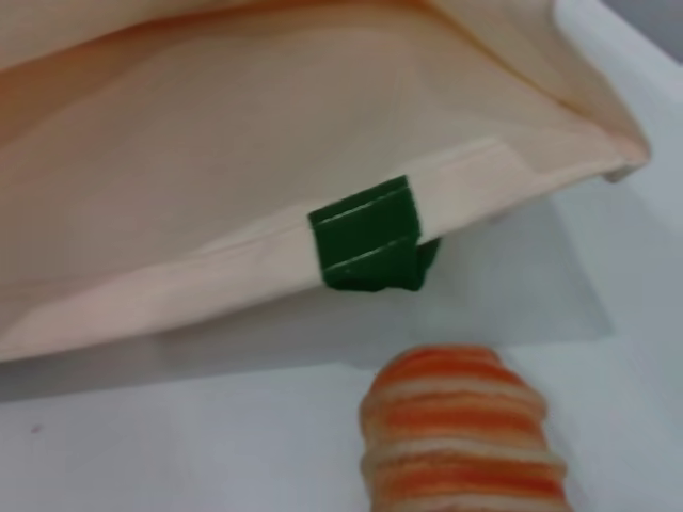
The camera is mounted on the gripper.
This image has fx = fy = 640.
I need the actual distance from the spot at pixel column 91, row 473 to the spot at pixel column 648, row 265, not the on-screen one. 9.3 in or so.
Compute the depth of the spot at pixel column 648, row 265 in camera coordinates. The depth is 10.9 in.
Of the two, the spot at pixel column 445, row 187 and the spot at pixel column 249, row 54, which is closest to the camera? The spot at pixel column 445, row 187 is closer.
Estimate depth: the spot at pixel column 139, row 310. The depth is 8.7 in.
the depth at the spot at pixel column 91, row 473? The spot at pixel column 91, row 473 sits about 9.3 in away.
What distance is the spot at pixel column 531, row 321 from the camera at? 10.3 in from the camera.
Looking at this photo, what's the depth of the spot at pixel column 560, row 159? Close to 7.7 in.
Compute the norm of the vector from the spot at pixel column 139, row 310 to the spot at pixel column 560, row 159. Straight line: 5.7 in.
